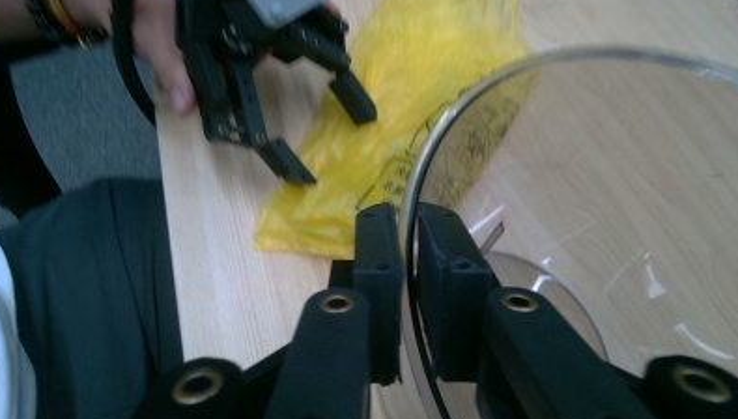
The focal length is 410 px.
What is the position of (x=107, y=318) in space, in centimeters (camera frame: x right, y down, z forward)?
(-20.1, 8.4, 31.1)

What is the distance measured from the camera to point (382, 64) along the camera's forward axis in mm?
324

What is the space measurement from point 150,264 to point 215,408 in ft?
1.062

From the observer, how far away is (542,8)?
1.308 feet

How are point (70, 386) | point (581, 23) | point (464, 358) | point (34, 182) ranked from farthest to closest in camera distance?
point (34, 182) > point (581, 23) > point (70, 386) > point (464, 358)

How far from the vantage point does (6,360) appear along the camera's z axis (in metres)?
0.256

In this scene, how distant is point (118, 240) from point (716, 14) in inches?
24.53

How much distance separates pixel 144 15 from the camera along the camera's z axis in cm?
23.5

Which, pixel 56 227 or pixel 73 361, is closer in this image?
pixel 73 361

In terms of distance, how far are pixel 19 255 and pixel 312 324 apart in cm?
36.9

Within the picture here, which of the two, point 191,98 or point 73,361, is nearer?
point 191,98

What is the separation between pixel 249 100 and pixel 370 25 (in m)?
0.155

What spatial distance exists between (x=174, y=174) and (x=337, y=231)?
124 mm

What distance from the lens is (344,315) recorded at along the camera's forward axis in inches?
2.58

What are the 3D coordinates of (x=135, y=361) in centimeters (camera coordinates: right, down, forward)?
(-17.7, 11.6, 30.7)

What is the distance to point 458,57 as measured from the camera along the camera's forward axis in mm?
331

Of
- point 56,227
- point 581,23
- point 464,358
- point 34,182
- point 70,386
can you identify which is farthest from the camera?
point 34,182

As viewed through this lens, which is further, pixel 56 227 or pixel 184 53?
pixel 56 227

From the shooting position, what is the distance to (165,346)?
32.0 centimetres

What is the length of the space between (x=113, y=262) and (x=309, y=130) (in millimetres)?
193

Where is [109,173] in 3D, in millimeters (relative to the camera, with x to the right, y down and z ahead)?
(-615, -86, 956)

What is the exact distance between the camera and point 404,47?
33.2cm

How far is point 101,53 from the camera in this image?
1111 mm
